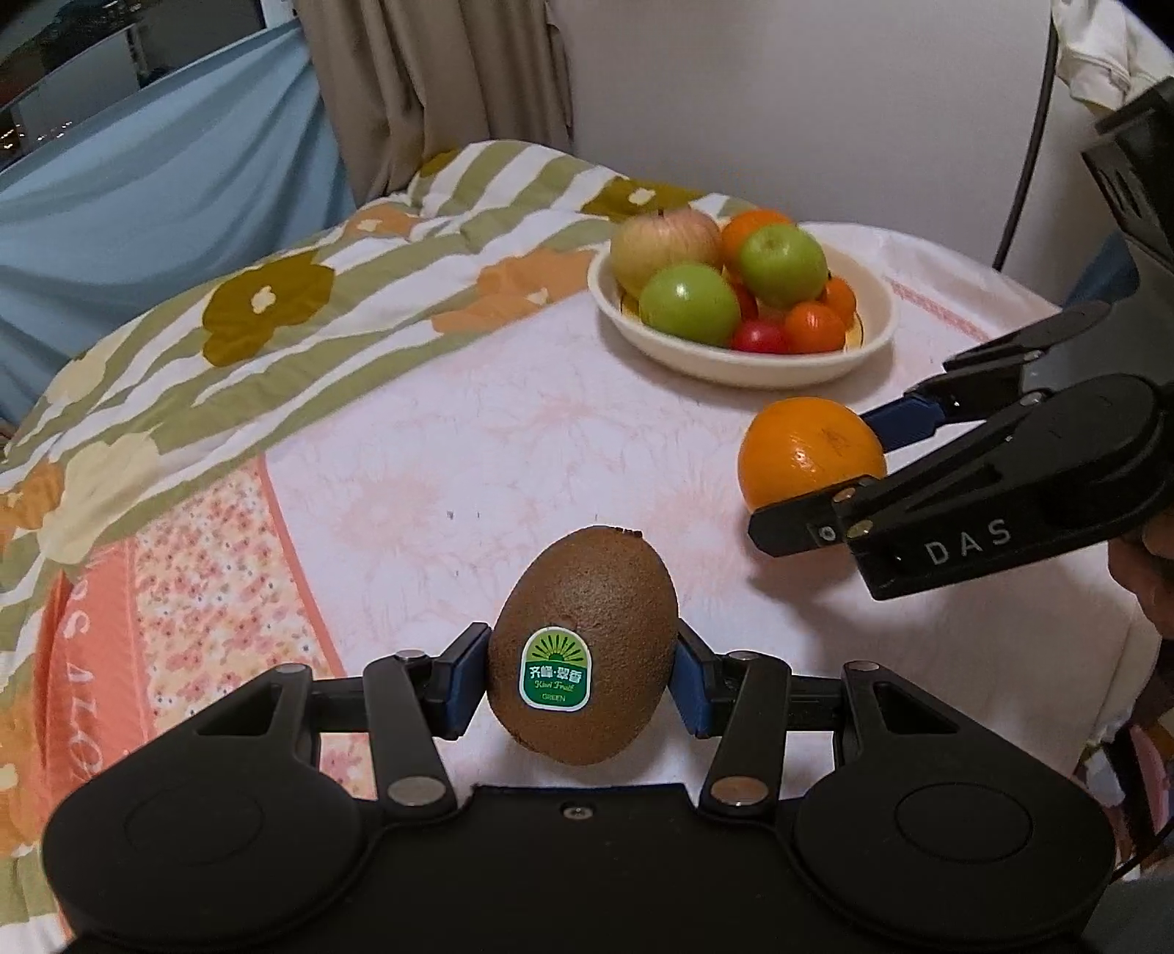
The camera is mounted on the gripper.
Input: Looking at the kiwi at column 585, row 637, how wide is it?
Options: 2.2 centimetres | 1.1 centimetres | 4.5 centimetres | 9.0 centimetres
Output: 4.5 centimetres
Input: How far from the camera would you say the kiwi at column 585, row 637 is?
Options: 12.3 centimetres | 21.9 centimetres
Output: 12.3 centimetres
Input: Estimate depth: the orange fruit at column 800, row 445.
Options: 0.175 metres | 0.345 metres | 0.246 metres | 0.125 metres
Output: 0.175 metres
